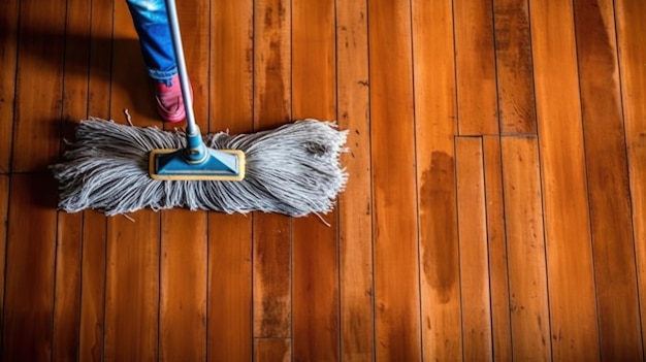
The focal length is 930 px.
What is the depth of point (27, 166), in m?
2.067
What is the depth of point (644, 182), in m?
2.139
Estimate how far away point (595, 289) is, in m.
2.090
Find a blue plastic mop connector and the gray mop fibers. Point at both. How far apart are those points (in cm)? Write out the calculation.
Blue plastic mop connector: pixel (197, 162), depth ≈ 193.2 cm
Gray mop fibers: pixel (264, 185), depth ≈ 201.6 cm
Difference across the image ≈ 14.2 cm
Depth difference = 201.6 − 193.2 = 8.4 cm
Total distance = √(difference across the image² + depth difference²) = √(14.2² + 8.4²) = 16.5 cm
